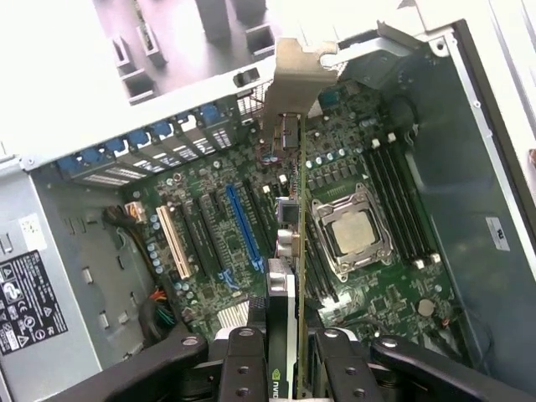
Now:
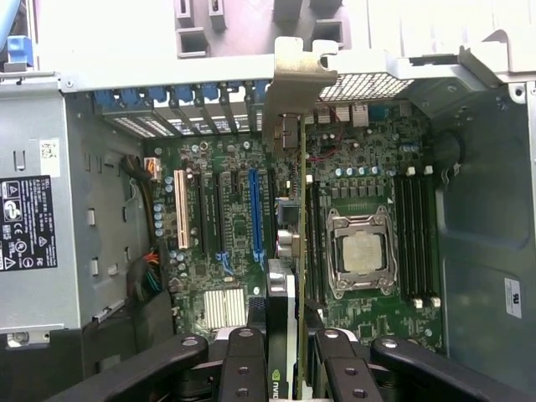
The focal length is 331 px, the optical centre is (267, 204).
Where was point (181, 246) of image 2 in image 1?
[183, 276]
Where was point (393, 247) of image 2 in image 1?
[381, 218]
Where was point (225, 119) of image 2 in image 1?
[187, 147]
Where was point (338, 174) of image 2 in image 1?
[309, 166]
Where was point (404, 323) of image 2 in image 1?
[413, 286]
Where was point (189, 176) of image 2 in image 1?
[172, 209]
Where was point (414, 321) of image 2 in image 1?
[422, 281]
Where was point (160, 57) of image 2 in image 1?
[113, 106]
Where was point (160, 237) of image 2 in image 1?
[161, 273]
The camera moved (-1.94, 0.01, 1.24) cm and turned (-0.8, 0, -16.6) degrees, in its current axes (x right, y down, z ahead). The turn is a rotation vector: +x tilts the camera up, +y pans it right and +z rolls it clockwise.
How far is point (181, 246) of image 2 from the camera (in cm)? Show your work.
Match in image 1: (183, 276)
Lens distortion: small
With the camera's turn undone = (183, 276) rotated by (0.8, 0, 16.6) degrees = (167, 244)
Disparity in x = 167 - 181 = -14 px
Pixels from centre = 167 - 267 = -100 px
Depth = (focal length * move right - pixels from centre * move ahead) / disparity = (331 * (-1.94) - (-100) * 1.24) / (-14) = (-642.14 - (-124)) / (-14) = -518.14 / (-14) = 37.0 cm
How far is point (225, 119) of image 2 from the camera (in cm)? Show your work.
Match in image 1: (187, 147)
Lens distortion: small
With the camera's turn undone = (187, 147) rotated by (0.8, 0, 16.6) degrees = (207, 122)
Disparity in x = 207 - 225 = -18 px
Pixels from centre = 207 - 267 = -60 px
Depth = (focal length * move right - pixels from centre * move ahead) / disparity = (331 * (-1.94) - (-60) * 1.24) / (-18) = (-642.14 - (-74.4)) / (-18) = -567.74 / (-18) = 31.5 cm
